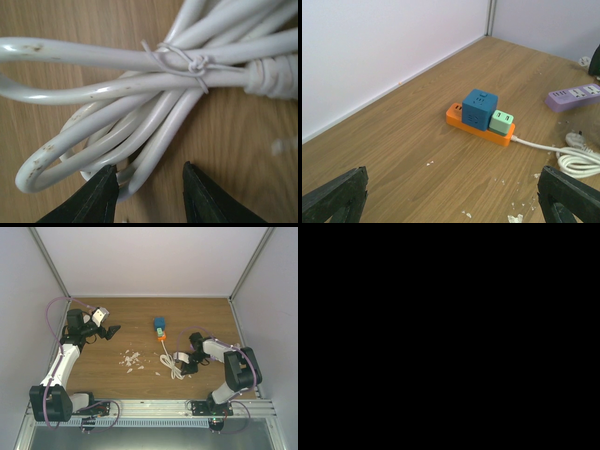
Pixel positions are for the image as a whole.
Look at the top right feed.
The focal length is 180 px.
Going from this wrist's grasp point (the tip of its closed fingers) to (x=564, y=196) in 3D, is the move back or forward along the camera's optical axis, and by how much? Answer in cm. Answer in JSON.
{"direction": "back", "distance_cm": 2.3}

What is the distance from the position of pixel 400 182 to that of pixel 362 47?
33.6cm

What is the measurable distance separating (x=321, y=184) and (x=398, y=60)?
1.227 feet

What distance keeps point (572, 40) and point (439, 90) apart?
535 mm

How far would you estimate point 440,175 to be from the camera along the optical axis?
360mm

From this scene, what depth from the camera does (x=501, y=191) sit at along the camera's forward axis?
1.102 feet

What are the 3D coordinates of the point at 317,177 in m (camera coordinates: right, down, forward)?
(-0.265, 0.128, 0.361)

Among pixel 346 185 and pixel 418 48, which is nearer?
pixel 346 185

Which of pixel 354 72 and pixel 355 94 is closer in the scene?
pixel 354 72

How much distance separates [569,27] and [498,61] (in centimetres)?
28.0

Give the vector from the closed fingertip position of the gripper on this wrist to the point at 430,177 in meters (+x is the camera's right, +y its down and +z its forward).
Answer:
(-0.039, 0.092, 0.262)

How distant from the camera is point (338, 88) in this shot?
1.476ft

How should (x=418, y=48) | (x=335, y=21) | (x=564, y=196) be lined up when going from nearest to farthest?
(x=564, y=196) < (x=335, y=21) < (x=418, y=48)

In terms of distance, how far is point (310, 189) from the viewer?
1.127 ft

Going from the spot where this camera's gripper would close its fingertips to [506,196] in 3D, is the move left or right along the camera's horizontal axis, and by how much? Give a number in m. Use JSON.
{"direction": "right", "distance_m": 0.102}

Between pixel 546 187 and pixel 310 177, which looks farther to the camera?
pixel 310 177

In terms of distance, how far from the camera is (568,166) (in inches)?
14.22

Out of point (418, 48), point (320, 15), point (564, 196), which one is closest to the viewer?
point (564, 196)

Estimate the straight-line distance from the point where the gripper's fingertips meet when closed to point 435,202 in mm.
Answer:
262

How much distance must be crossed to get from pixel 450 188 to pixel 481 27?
0.732 m

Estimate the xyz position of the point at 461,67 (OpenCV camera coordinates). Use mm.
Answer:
(38, -160, 642)

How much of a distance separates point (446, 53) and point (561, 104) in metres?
0.445

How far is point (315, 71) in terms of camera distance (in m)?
0.394

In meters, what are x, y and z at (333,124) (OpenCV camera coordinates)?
(-0.296, 0.029, 0.459)

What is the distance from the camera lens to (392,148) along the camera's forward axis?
0.406 meters

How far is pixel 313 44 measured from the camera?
0.368 meters

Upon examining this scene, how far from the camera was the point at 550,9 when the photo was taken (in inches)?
26.13
